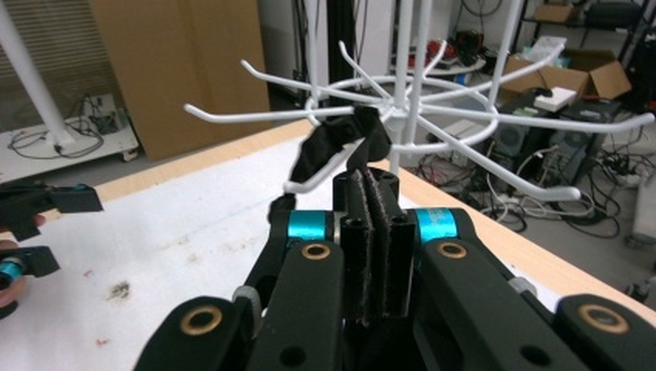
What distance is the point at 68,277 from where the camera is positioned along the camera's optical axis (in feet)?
1.157

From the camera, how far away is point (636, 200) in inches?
60.42

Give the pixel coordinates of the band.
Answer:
[341, 142]

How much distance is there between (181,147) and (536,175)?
1.812m

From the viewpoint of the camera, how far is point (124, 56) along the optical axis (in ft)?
4.991

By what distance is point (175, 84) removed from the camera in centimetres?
169.7

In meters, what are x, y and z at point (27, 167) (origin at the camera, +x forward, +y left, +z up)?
(1.597, 1.438, 0.082)

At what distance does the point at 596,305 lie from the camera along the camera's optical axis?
5.5 centimetres

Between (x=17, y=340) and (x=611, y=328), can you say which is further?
(x=17, y=340)

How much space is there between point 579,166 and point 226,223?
156.9 cm

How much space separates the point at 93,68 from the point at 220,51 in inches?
36.31

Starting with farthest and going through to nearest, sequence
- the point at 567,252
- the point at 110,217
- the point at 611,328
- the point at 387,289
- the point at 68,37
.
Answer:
the point at 68,37 > the point at 567,252 > the point at 110,217 > the point at 387,289 > the point at 611,328

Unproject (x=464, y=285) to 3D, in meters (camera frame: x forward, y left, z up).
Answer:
(0.059, -0.024, -0.018)

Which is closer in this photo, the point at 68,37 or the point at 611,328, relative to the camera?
the point at 611,328

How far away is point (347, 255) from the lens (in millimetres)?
81

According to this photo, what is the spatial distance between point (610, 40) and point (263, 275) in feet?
10.376

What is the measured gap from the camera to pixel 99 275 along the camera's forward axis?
353mm

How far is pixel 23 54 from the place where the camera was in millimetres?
1518
